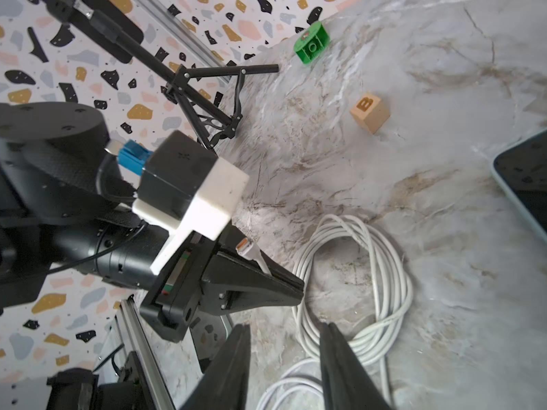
Input: Can you tell how far point 226,329 is from the camera, in cm? Use a full sentence.
Output: As far as I can tell, point 226,329 is 33.4cm from the camera.
Input: How far away from the viewer does point 39,234 sit, in cm? Use a full sentence.
Output: Point 39,234 appears at a camera distance of 17.6cm.
Input: please estimate depth for point 96,168
Give it in cm. Use a full sentence.
Output: Point 96,168 lies at roughly 15.2cm from the camera.
Input: Tell me the distance between point 44,303 and point 85,55. Give it in cm. Use a full sentence.
Output: Taking depth into account, point 44,303 and point 85,55 are 57.2cm apart.
Input: Which is more close to camera, point 67,219 or point 85,55? Use a full sentence.
Output: In the comparison between point 67,219 and point 85,55, the closer to the camera is point 67,219.
Input: how far away is point 44,303 from the camera in this shot
Give it in cm. Use a full sentence.
Output: Point 44,303 lies at roughly 59.5cm from the camera.
